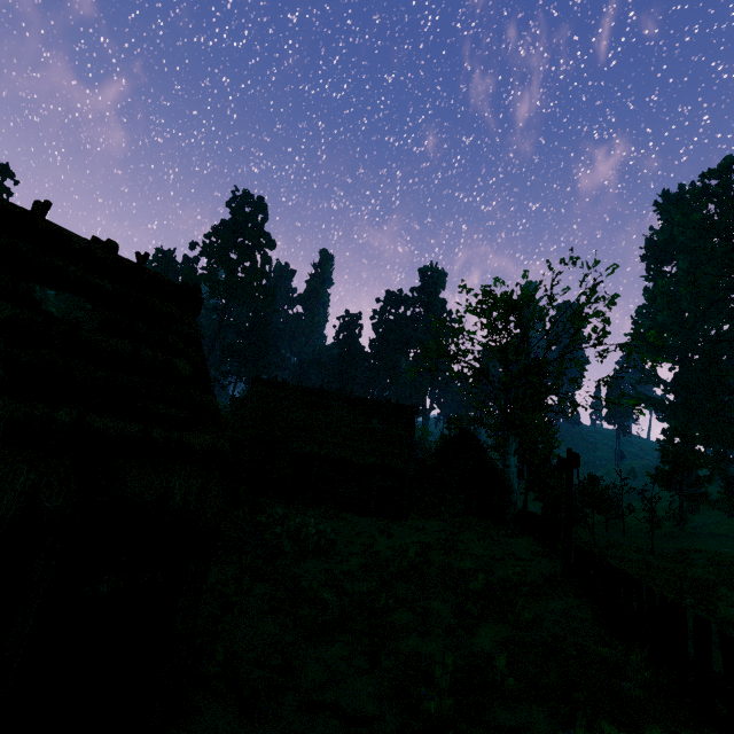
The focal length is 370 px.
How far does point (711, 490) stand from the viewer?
7300 cm

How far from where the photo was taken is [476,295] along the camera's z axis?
22.9 metres

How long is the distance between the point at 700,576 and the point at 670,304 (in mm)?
68766

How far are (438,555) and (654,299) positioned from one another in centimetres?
8463

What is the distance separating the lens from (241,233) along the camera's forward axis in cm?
7944

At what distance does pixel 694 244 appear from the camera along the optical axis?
6756cm

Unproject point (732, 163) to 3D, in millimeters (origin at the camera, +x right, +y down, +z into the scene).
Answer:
(64322, -35847, 64625)

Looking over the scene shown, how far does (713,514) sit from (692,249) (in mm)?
44545

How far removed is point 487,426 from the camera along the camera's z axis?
42406mm

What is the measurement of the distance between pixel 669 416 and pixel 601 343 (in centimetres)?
6220

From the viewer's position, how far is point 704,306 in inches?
2689

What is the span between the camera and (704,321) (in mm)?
66375

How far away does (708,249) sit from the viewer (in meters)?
61.6

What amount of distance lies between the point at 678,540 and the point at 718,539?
305 centimetres

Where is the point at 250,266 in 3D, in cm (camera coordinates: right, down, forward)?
(-2506, -2160, 7900)

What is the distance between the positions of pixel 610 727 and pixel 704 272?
256 feet

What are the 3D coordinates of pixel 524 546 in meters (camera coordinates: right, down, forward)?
(6.73, 7.66, 15.66)

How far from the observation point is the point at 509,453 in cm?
2189
